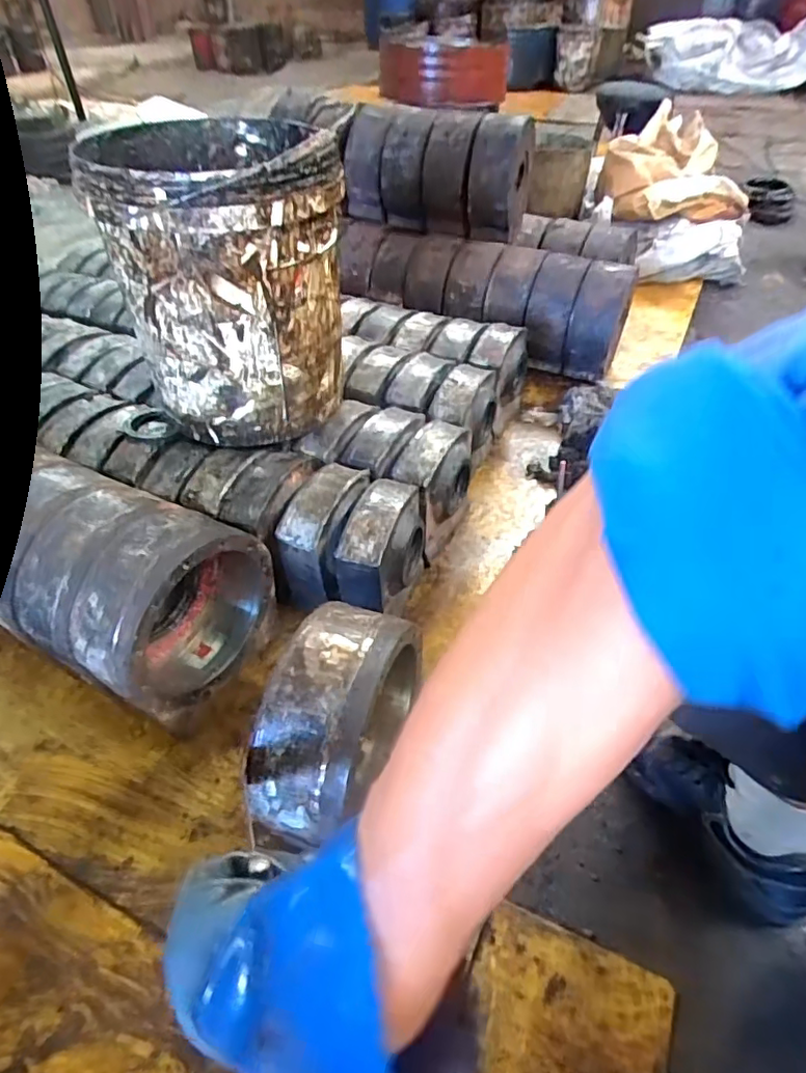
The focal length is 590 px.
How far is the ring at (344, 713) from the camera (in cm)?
58.3
